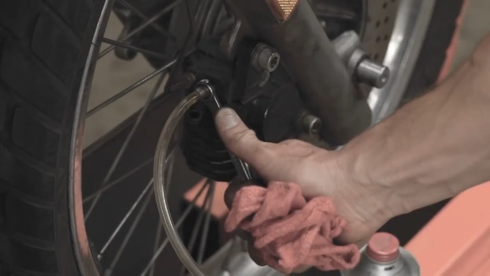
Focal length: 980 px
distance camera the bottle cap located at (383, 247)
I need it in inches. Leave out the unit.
40.7

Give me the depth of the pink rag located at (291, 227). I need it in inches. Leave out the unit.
32.1

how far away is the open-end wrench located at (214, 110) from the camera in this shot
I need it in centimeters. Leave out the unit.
95.1

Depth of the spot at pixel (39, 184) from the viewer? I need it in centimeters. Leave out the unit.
83.1

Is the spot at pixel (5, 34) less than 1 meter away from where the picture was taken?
Yes.

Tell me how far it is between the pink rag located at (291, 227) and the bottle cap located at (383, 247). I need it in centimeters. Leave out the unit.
24.5

